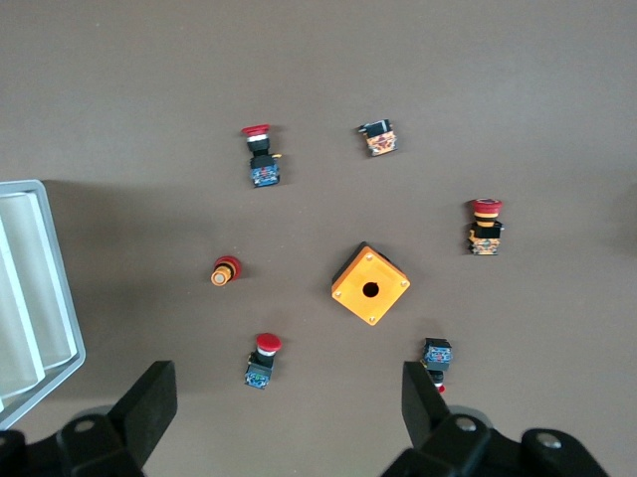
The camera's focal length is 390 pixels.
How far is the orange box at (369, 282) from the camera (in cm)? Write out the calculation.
True size ~ 8.3 cm
Edge pixels: (349, 309), (388, 260)
Apparent size = sqrt((388 - 349)**2 + (309 - 260)**2) = 63 px
Distance from the camera = focal length * true size / apparent size = 390 * 8.3 / 63 = 51.4 cm
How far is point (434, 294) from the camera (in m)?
0.573
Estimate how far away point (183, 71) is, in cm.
50.6
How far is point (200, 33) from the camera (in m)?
0.495
